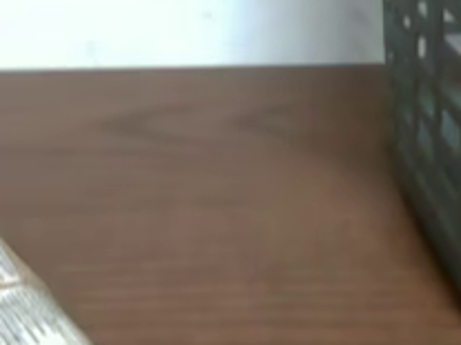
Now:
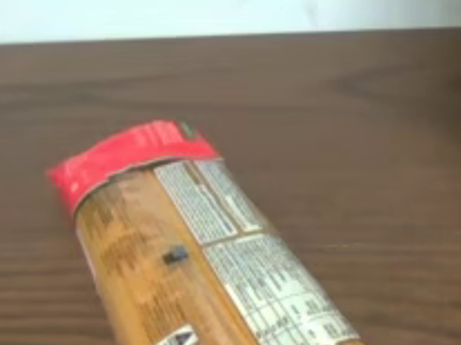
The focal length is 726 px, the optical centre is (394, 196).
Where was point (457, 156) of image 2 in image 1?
[241, 197]
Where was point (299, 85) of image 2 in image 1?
[76, 125]
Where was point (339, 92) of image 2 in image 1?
[120, 133]
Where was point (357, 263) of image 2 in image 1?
[131, 311]
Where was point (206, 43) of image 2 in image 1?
out of view
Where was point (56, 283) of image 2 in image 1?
out of view
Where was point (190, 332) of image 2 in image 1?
out of view
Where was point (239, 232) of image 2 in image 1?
out of view
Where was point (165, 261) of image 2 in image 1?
out of view
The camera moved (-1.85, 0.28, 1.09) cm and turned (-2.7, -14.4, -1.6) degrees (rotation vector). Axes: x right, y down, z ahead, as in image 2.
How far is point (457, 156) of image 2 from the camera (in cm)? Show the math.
In image 1: (241, 197)
Lens distortion: small
Without the rotation = (241, 197) rotated by (2.7, 14.4, 1.6) degrees = (426, 161)
Parallax in x = 426 - 457 = -31 px
Pixels from centre = 426 - 394 = 32 px
Depth = (focal length * move right - pixels from centre * move ahead) / parallax = (726 * (-1.85) - 32 * 1.09) / (-31) = (-1343.1 - 34.88) / (-31) = -1377.98 / (-31) = 44.5 cm
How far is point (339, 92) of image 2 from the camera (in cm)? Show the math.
In image 1: (120, 133)
Lens distortion: small
Without the rotation = (120, 133) rotated by (2.7, 14.4, 1.6) degrees = (315, 98)
Parallax in x = 315 - 339 = -24 px
Pixels from centre = 315 - 394 = -79 px
Depth = (focal length * move right - pixels from centre * move ahead) / parallax = (726 * (-1.85) - (-79) * 1.09) / (-24) = (-1343.1 - (-86.11)) / (-24) = -1256.99 / (-24) = 52.4 cm
